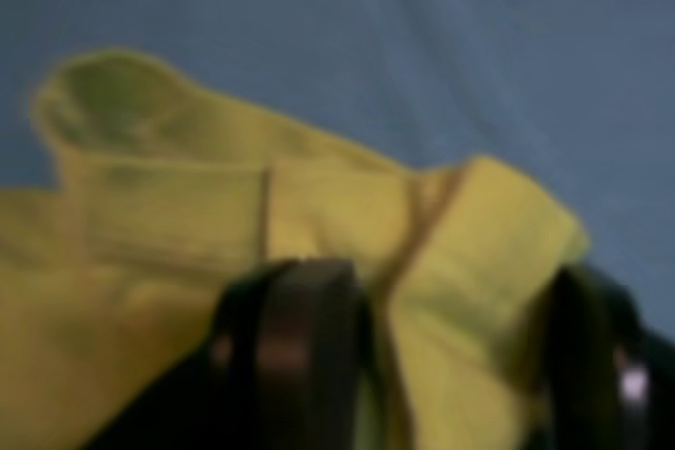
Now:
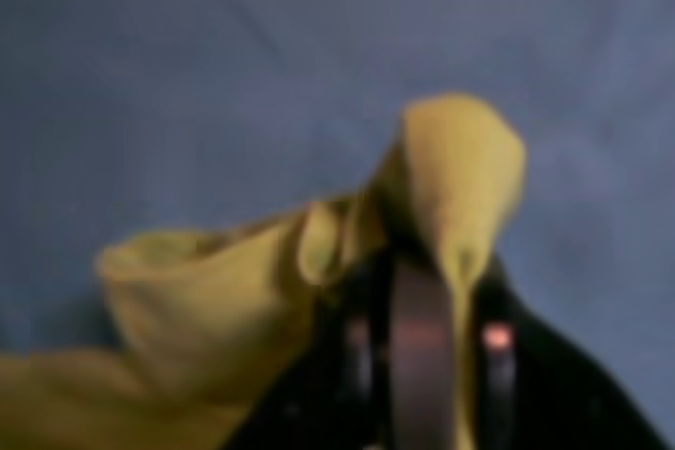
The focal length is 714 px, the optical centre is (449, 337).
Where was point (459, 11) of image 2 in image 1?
out of view
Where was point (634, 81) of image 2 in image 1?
out of view
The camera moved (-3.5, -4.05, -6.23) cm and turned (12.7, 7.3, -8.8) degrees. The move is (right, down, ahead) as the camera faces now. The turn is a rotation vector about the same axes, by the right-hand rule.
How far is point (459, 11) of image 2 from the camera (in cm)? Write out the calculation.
Same point in image 1: out of view, so can't triangulate
Depth by eye ~ 21.7 cm
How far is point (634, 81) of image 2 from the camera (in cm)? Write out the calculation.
Same point in image 1: out of view, so can't triangulate
Depth by eye ~ 19.6 cm
